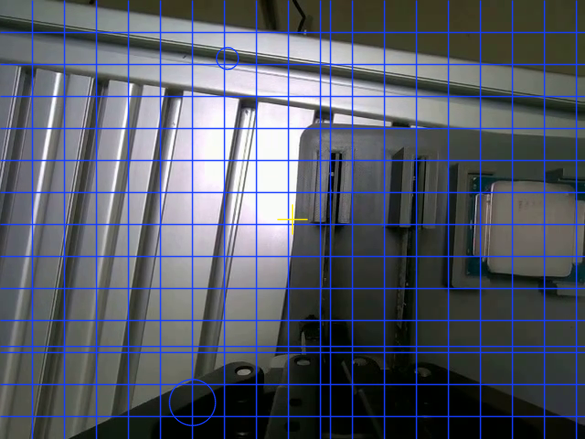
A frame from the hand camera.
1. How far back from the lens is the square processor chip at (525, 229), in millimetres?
159 mm
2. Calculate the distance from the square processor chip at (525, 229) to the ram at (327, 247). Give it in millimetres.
88 mm
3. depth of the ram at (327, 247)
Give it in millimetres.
171 mm
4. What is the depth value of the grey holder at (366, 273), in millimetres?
173 mm
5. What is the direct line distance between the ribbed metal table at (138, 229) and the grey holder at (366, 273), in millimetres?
117 mm
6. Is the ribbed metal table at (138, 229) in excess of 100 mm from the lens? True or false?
true
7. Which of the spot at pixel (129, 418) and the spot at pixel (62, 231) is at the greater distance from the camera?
the spot at pixel (62, 231)
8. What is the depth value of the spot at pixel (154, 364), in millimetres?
183 mm
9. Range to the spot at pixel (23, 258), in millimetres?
186 mm
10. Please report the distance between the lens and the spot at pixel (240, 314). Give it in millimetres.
183 mm
